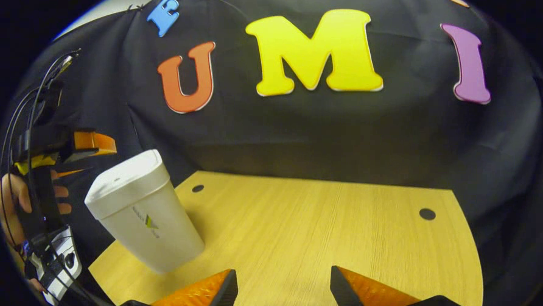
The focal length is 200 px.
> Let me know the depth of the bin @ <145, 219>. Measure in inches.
12.5 in or so.
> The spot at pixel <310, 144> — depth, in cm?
59.9 cm.
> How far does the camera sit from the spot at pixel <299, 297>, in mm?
Maybe 275 mm.
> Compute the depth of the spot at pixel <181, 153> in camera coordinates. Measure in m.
Looks like 0.859 m.
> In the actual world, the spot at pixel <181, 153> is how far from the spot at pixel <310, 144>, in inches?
The distance is about 23.8 in.
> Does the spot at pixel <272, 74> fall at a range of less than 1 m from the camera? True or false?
true
